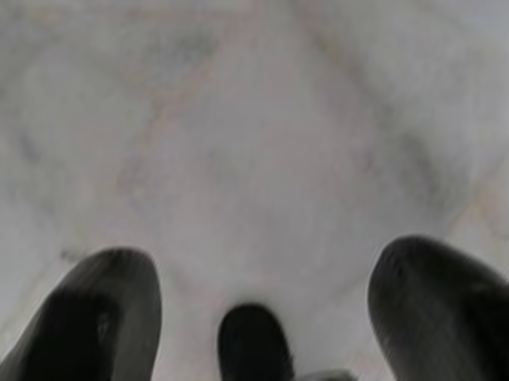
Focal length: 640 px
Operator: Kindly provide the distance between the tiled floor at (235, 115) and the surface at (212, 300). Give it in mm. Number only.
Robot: 198
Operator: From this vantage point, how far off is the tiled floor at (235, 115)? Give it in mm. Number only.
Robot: 694
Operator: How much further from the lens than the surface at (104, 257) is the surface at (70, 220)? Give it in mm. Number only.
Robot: 583
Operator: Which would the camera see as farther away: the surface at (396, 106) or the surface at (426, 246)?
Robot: surface at (396, 106)
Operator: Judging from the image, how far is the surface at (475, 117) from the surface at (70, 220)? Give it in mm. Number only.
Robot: 444
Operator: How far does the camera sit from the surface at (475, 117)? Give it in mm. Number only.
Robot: 695
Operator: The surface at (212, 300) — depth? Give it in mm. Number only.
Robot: 661
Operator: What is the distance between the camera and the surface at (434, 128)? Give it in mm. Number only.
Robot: 692
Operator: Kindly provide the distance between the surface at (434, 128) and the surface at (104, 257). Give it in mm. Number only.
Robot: 640
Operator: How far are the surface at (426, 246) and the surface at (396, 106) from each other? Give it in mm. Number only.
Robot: 619
